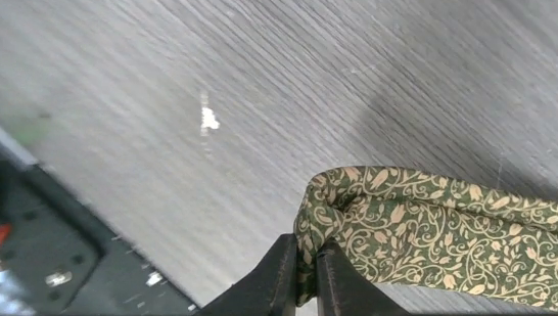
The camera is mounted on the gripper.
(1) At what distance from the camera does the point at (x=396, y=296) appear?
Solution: Approximately 0.224 meters.
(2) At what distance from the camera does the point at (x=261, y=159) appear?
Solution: Approximately 0.229 meters.
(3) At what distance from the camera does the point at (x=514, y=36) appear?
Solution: Approximately 0.176 meters.
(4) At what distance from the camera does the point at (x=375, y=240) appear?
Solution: Approximately 0.162 meters.
